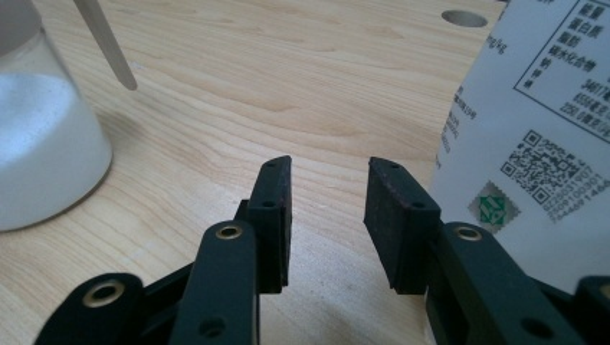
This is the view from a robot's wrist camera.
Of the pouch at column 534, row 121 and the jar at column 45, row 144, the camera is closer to the pouch.
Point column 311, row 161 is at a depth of 7 inches.
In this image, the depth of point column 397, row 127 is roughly 8 inches.
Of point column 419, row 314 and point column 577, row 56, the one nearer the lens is point column 577, row 56.
